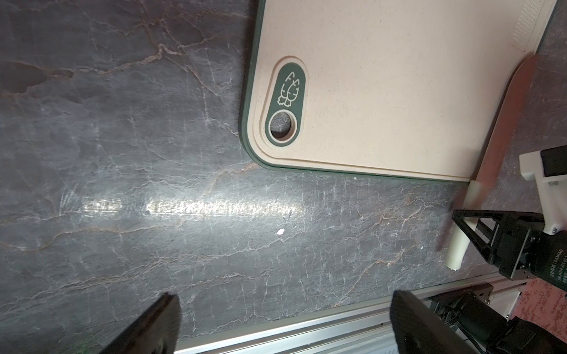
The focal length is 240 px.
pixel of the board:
<390, 68>
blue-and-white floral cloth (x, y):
not in this picture
